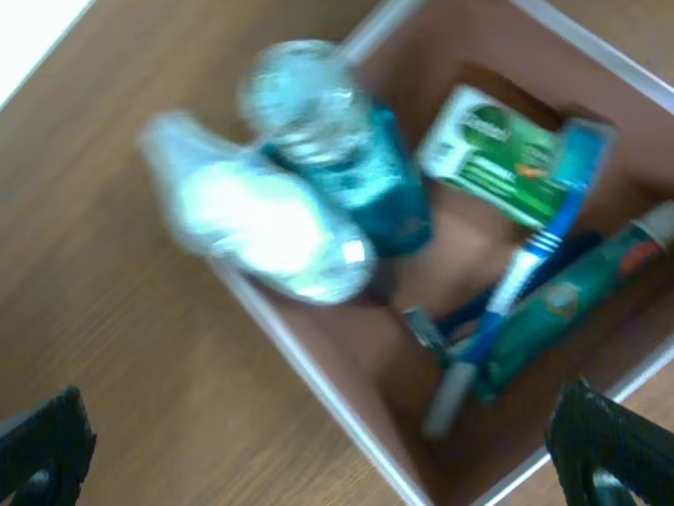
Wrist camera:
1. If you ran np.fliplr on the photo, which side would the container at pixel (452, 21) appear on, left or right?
left
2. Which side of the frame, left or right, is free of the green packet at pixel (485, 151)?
left
